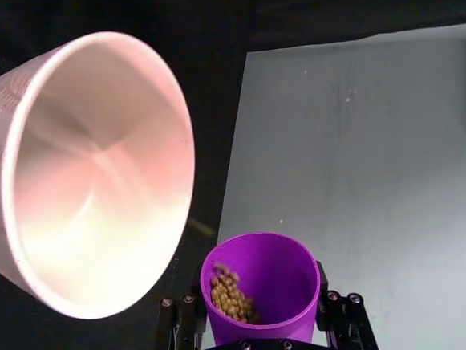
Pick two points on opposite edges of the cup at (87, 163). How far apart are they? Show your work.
Real size ≈ 11.2 cm
Edge pixels: (87, 35), (87, 318)
Size in the image = 318 - 35 = 283 px
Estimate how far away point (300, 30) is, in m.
0.791
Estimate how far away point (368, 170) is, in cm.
70.5
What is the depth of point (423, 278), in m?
0.623
